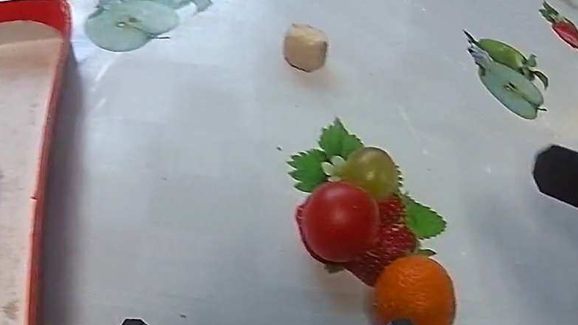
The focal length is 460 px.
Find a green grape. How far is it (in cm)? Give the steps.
Position in the image: (371, 171)
Edge pixels: (348, 157), (399, 187)
Apparent size = √((399 − 348)² + (187 − 157)²) = 59 px
Actual size ≈ 2.7 cm
Distance = focal length × actual size ÷ apparent size = 460 × 2.7 ÷ 59 = 21.1 cm
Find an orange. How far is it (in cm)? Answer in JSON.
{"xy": [415, 300], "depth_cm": 15.5}
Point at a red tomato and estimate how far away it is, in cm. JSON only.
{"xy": [340, 220], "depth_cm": 17.8}
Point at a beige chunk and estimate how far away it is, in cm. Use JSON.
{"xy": [305, 47], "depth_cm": 24.6}
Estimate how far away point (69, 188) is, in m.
0.19
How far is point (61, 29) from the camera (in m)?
0.23
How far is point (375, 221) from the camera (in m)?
0.18
